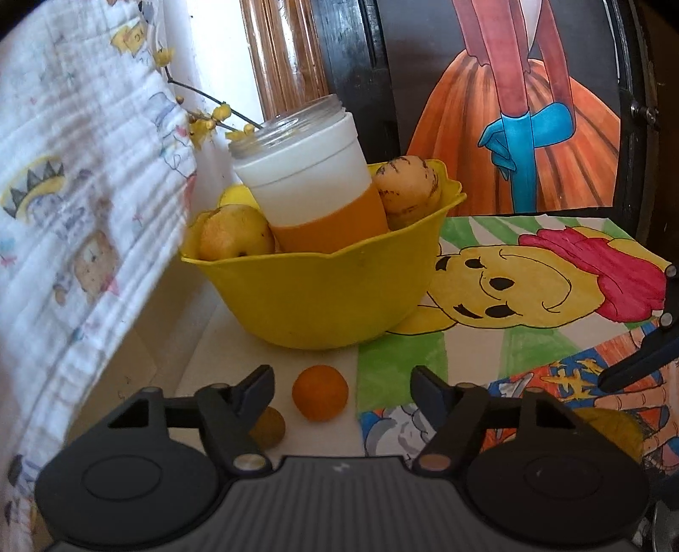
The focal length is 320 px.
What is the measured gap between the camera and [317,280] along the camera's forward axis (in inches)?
6.30

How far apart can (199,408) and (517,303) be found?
244mm

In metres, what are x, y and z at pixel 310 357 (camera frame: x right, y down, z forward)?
(-0.023, 0.045, 0.223)

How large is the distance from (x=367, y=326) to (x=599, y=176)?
0.766 meters

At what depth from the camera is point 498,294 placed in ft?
0.828

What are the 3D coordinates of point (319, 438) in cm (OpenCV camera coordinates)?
(-1.3, 8.3, 16.9)

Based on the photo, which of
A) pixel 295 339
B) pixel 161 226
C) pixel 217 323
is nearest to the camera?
pixel 161 226

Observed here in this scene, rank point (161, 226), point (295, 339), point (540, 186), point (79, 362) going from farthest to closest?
point (540, 186)
point (295, 339)
point (161, 226)
point (79, 362)

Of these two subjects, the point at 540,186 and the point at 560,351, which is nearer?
the point at 560,351

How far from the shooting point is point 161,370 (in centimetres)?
20.2

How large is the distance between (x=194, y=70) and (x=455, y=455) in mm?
388

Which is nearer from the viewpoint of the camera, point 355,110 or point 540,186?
point 355,110

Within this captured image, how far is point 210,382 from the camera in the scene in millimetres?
213

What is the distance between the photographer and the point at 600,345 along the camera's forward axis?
15.2 centimetres

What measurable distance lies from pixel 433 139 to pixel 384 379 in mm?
494

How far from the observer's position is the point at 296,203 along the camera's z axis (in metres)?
0.181

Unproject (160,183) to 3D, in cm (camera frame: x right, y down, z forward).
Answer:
(-11.0, -6.7, 15.9)

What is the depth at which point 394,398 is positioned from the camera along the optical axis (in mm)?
182

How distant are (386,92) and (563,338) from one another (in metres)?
0.493

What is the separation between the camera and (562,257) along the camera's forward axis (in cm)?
28.0

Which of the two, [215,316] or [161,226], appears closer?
[161,226]

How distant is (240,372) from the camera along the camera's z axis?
0.717 ft

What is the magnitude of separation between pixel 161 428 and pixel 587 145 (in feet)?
2.755
